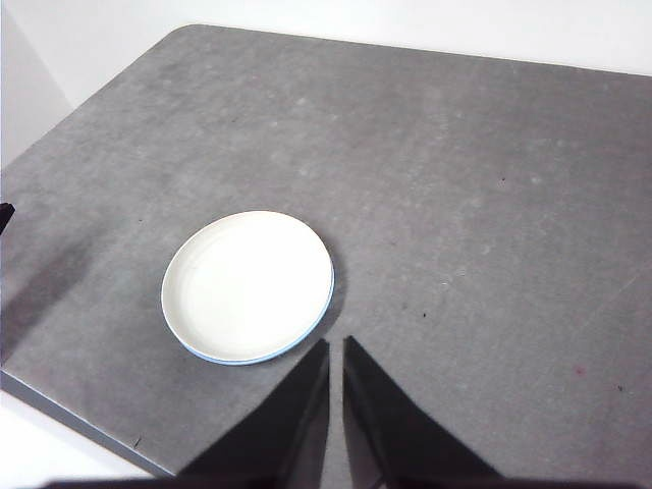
Prompt: check: width of the blue plate located at [229, 361] < 300 mm?
Response: yes

Prompt: Determine whether the worktop located at [488, 203] or the blue plate located at [229, 361] is closer to the camera.
Response: the blue plate

Prompt: i wonder if the white plate located at [247, 287] is wider than 100 mm
Response: yes

